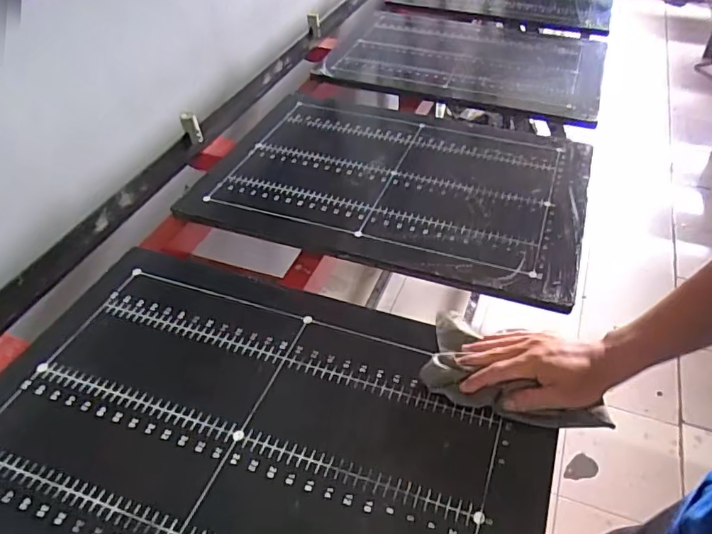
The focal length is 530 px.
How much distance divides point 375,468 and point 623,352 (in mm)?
270

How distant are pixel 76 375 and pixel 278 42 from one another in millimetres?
1202

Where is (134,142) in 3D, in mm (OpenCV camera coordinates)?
(-541, -307, 1353)

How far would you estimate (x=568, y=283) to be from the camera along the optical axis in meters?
0.675

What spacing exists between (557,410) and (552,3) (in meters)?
1.377

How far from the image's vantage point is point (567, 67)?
3.760ft

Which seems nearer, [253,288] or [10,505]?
[10,505]

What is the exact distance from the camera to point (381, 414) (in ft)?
1.843

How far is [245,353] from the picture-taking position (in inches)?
25.08

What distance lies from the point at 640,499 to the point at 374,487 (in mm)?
1197

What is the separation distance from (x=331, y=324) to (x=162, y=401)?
0.660ft

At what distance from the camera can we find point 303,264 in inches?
31.67

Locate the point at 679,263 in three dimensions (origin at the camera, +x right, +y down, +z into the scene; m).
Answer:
(1.291, -0.013, 2.006)

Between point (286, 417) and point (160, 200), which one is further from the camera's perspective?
point (160, 200)

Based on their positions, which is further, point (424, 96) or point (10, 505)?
point (424, 96)

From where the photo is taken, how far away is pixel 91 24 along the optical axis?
3.469 feet

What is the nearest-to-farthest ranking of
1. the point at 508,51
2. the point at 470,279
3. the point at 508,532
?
1. the point at 508,532
2. the point at 470,279
3. the point at 508,51

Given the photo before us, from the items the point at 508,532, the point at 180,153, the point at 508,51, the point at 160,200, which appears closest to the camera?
the point at 508,532

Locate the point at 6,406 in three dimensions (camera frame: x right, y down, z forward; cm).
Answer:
(-37.0, 14.8, 60.5)

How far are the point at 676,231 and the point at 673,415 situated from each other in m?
0.891

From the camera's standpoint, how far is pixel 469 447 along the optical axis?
0.531 meters

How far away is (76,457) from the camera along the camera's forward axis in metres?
0.556

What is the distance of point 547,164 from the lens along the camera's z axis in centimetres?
87.3
